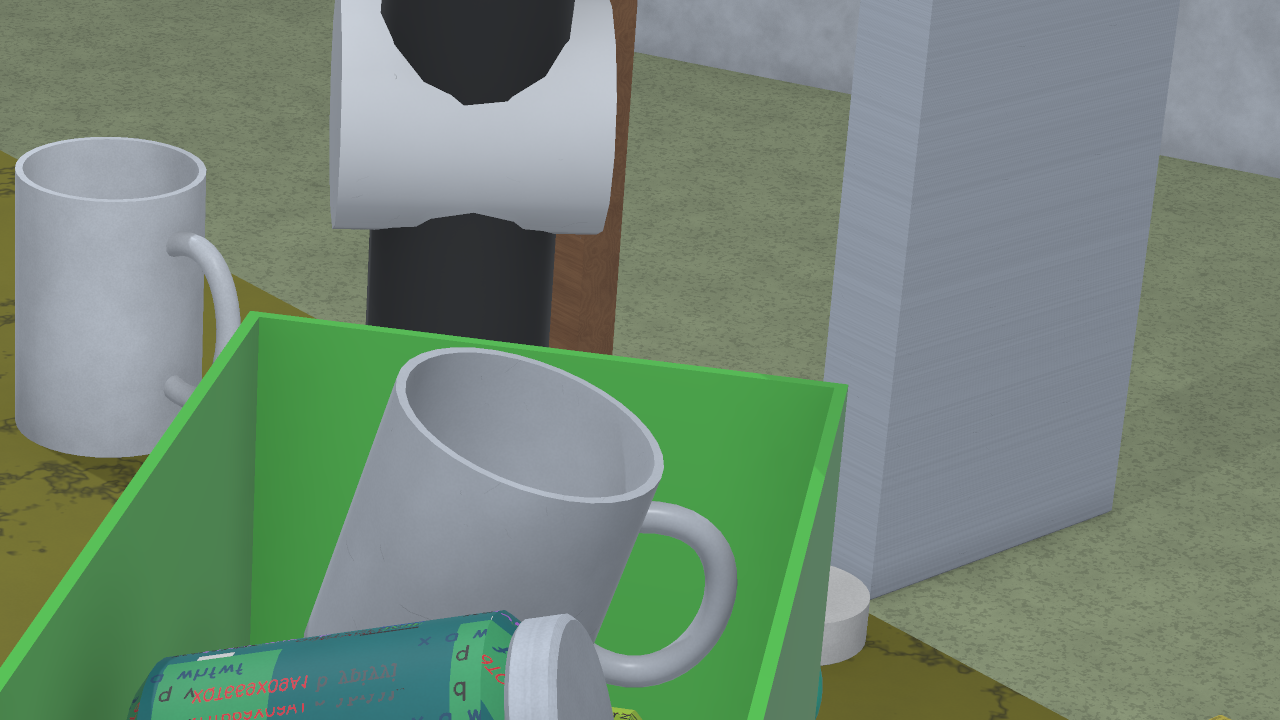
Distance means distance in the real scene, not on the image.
**How far is the point at (474, 568) to the point at (1077, 173)? Roughly is fine.**
2.4 meters

**Quick one: depth of the mug at pixel (111, 292)? Roughly is fine.**
1.4 meters

**What distance separates the point at (1001, 35) from the camera? Roughly is fine.**
3.2 meters

**Is the point at (1077, 173) nearer the camera than the point at (494, 1), or is it the reverse?**
the point at (494, 1)

